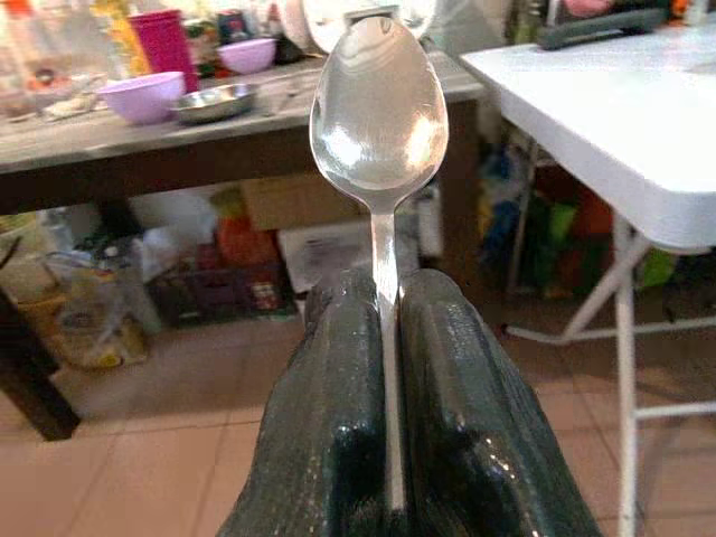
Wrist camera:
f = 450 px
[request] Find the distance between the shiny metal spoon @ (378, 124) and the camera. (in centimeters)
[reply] 12.4 centimeters
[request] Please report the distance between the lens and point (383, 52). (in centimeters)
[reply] 13.0 centimeters
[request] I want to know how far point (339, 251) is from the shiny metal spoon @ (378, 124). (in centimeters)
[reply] 104.5 centimeters
